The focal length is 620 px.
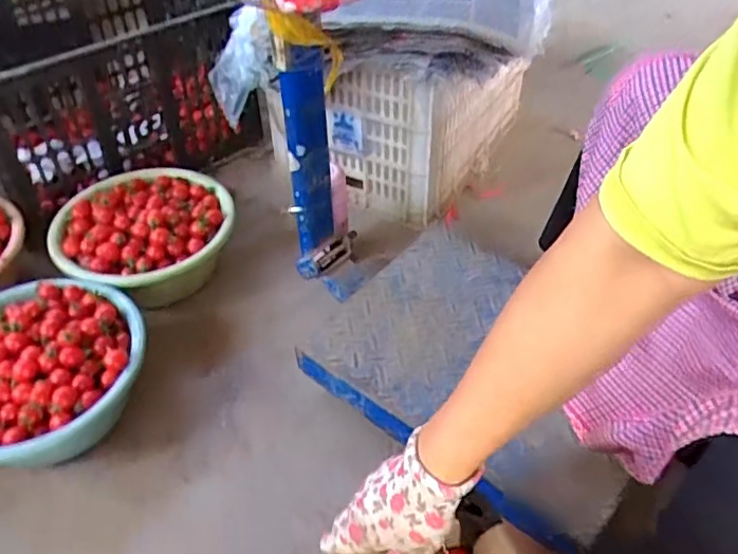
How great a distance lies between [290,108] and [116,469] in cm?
47.1

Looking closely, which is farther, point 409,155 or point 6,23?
point 6,23

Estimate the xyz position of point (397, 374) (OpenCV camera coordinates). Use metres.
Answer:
(0.033, 0.117, 0.735)

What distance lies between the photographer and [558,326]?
0.370 meters

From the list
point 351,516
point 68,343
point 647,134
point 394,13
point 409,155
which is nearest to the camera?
point 647,134

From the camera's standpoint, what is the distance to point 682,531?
598mm

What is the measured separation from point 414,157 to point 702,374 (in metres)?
0.552

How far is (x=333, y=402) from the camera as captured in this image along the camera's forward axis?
2.641 feet

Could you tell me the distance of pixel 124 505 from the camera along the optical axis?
69.7 centimetres

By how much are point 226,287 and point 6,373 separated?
0.323m

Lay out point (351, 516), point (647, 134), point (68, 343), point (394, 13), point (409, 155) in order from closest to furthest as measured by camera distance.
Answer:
point (647, 134) → point (351, 516) → point (68, 343) → point (394, 13) → point (409, 155)

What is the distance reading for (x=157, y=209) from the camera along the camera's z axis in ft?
2.842

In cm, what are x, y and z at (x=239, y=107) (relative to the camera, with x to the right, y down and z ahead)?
(-20.8, -27.3, 99.2)

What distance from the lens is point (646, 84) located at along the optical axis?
0.585 metres

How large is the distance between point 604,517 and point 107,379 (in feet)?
1.830

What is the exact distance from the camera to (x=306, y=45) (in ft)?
2.157

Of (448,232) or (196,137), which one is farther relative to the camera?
(196,137)

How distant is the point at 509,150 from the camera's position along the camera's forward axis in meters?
1.228

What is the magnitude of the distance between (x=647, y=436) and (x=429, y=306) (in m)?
0.392

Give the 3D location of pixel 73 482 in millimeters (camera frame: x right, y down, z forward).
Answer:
(-339, 236, 706)

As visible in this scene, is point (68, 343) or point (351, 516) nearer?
point (351, 516)

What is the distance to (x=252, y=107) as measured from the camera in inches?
44.26

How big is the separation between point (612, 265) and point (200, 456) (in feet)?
1.898
